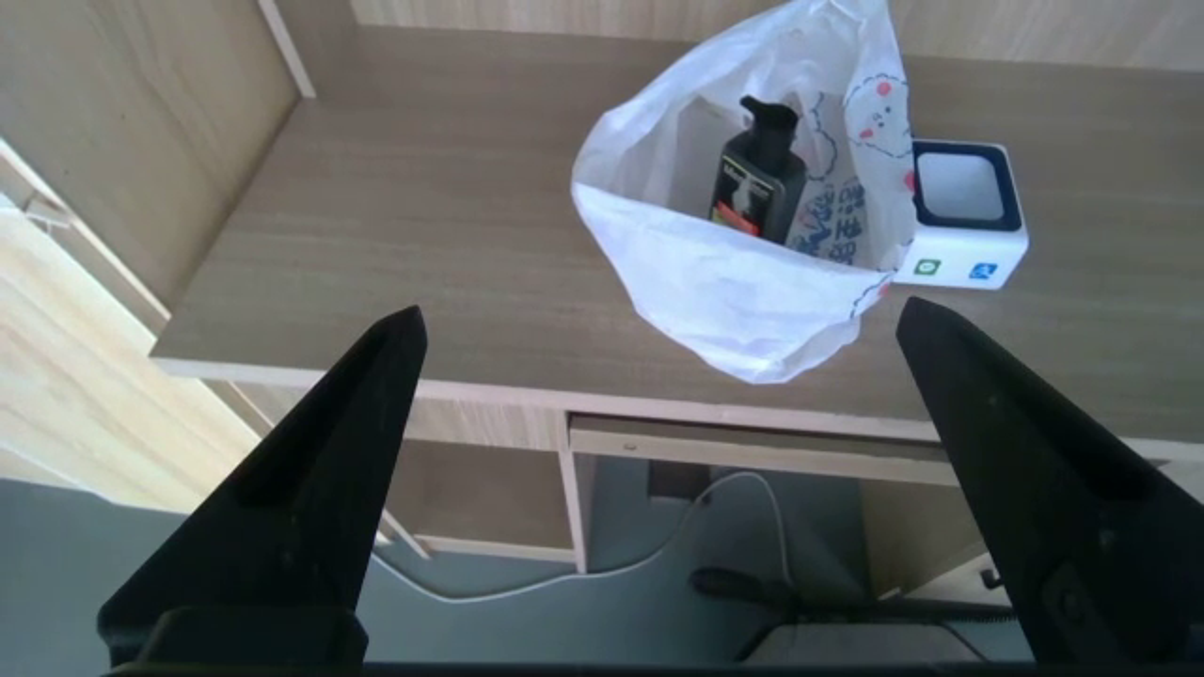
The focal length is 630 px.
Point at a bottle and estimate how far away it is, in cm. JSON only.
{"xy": [762, 170], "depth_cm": 45.5}
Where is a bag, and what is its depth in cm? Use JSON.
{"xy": [759, 301], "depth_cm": 42.4}
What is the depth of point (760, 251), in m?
0.408
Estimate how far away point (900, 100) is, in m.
0.516
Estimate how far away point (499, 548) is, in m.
1.015
